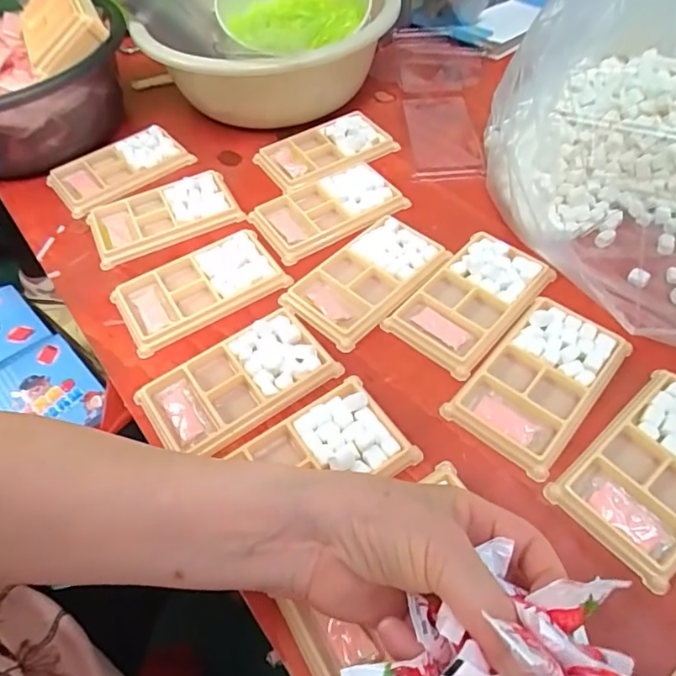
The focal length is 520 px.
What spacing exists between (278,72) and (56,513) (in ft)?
1.361

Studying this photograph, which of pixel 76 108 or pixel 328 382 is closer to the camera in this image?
pixel 328 382

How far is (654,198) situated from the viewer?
47.4 cm

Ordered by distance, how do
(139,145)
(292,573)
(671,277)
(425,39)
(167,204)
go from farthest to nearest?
(425,39) → (139,145) → (167,204) → (671,277) → (292,573)

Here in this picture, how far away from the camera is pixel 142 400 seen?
0.391m

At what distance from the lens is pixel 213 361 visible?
409mm

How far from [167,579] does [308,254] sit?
29.9 centimetres

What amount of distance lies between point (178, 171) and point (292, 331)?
243mm

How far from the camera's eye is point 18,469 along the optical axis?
0.797 feet

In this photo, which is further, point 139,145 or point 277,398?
point 139,145

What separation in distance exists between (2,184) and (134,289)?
0.237 meters

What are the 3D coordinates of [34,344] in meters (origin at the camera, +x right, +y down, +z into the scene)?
(-0.447, 0.009, 0.771)

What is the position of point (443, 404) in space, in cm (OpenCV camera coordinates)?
(7.6, 4.7, 37.8)

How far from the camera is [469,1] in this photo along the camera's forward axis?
0.678 m

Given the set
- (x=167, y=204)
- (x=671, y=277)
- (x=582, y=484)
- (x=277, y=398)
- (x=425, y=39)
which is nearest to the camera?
(x=582, y=484)

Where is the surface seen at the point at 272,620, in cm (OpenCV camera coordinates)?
(-3.8, 16.4, 30.5)

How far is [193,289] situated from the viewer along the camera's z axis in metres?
0.445

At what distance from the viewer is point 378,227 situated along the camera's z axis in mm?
476

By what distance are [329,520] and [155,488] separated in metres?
0.084

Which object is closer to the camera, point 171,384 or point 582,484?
point 582,484

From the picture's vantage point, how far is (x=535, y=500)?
341mm

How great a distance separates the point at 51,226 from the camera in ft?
1.661

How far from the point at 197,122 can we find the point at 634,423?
1.745ft
